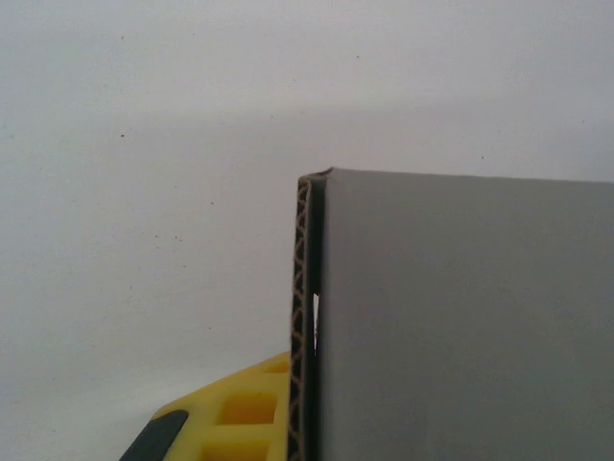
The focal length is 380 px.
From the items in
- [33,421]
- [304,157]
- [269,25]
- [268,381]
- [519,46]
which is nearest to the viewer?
[268,381]

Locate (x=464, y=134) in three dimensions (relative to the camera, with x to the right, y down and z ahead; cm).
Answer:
(11.3, -6.7, 26.3)

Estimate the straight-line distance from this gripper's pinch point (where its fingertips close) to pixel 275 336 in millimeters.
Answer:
101

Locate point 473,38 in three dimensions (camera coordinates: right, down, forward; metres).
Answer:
(0.138, -0.155, 0.302)

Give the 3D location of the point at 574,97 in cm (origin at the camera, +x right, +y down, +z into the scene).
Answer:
(21.7, -10.7, 29.9)

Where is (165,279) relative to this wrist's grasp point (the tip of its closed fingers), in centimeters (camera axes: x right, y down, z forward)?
(-7.2, -0.9, 9.8)

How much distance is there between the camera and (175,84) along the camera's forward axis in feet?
0.77

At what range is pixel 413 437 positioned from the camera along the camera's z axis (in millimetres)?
57

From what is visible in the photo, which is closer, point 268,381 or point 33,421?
point 268,381

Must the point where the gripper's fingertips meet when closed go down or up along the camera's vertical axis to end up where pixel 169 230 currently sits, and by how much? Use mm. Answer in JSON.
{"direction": "up", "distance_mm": 35}

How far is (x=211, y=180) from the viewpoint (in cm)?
21.6

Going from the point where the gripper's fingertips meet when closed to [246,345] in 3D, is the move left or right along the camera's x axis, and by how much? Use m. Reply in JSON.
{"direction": "left", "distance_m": 0.031}

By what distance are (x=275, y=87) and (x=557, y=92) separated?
0.747ft

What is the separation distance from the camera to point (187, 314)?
7.36 inches

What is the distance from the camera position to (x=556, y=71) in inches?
12.08

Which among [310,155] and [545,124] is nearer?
[310,155]

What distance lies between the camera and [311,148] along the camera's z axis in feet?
0.77

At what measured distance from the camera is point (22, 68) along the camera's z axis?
8.66 inches

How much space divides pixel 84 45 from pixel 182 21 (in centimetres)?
6.4

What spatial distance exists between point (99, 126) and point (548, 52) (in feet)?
1.15

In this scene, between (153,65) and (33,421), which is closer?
(33,421)

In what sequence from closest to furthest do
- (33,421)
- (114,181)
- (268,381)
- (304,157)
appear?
1. (268,381)
2. (33,421)
3. (114,181)
4. (304,157)

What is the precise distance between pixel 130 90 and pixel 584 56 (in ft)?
1.20

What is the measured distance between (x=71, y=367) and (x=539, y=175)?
0.30 meters

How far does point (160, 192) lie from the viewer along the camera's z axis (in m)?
0.21

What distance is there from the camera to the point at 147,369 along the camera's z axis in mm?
175

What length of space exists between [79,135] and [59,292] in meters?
0.09
